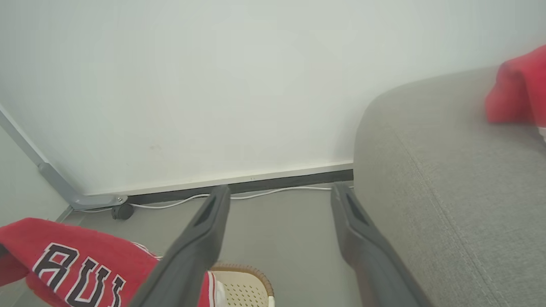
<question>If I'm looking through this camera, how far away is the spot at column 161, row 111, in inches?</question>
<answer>27.7 in</answer>
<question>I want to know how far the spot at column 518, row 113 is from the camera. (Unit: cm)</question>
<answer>25.5 cm</answer>
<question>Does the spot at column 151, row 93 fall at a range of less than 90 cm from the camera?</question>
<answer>yes</answer>
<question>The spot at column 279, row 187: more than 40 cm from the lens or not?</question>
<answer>yes</answer>
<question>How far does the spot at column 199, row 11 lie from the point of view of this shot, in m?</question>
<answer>0.558 m</answer>
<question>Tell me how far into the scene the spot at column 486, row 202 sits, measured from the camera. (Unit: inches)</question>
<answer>8.5 in</answer>
